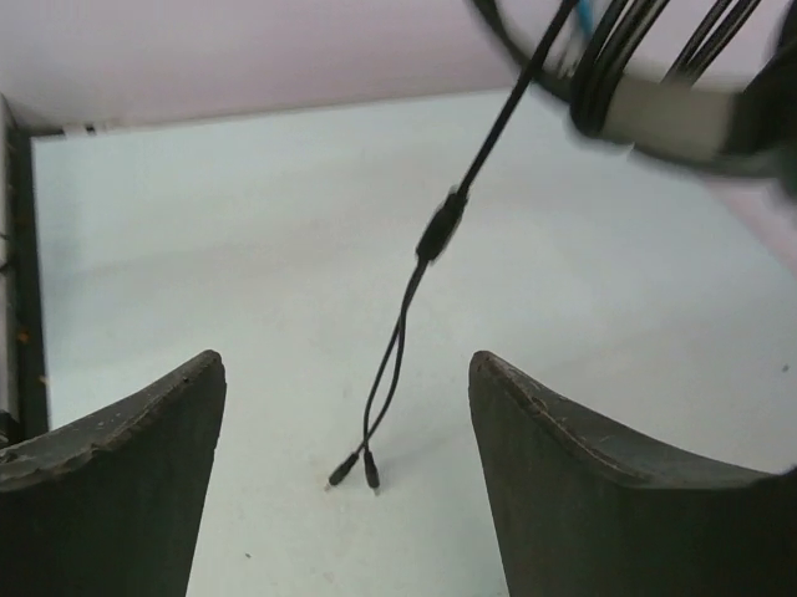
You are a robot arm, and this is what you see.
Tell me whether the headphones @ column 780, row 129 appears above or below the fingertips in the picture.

above

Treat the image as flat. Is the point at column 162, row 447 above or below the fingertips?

below

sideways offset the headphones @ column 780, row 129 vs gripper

right by 0.105 m

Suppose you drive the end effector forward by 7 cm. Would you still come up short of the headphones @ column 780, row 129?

no

